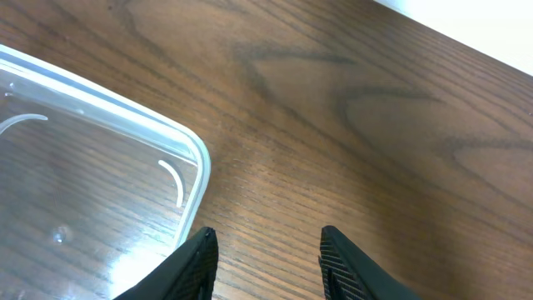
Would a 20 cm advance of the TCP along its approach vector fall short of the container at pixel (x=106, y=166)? no
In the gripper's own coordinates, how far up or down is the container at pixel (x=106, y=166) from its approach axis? down 2.7 cm
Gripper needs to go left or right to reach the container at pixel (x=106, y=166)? left
